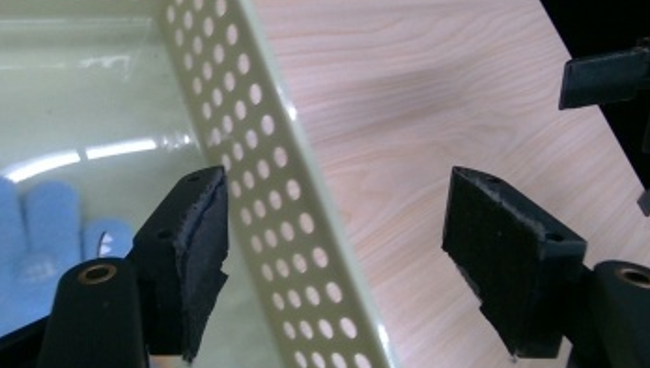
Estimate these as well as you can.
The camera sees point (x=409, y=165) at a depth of 31.7 centimeters.
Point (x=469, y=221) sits 9.2 centimeters from the camera.
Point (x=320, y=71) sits 29.6 centimeters from the camera.
